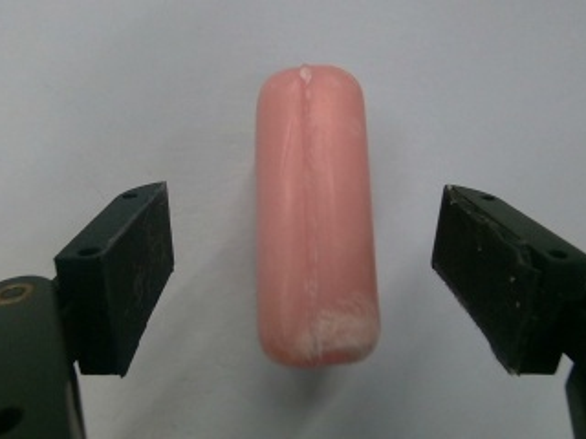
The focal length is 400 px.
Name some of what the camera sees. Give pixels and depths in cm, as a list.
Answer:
- pink sausage (314,214): 9.5 cm

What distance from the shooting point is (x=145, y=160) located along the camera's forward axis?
0.15m

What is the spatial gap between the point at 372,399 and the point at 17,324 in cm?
11.4

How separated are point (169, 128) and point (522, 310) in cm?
13.2

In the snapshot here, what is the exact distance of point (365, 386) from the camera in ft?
0.46

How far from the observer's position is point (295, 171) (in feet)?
0.32

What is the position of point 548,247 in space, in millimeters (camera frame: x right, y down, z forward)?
(48, 5, 76)

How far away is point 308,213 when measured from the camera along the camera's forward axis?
0.314 feet

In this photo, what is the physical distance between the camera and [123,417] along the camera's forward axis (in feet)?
0.43

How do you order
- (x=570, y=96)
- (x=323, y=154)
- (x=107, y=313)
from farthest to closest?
(x=570, y=96), (x=323, y=154), (x=107, y=313)

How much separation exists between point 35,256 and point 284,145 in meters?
0.10

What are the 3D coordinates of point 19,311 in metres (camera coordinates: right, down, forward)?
(-0.047, 0.016, 0.065)

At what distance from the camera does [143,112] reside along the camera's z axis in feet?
0.51

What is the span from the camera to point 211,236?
14.7 cm

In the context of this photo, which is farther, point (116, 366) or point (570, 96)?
point (570, 96)

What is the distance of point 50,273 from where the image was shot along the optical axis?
13.9cm

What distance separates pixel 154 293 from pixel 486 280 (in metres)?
0.08

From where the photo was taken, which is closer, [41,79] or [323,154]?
[323,154]
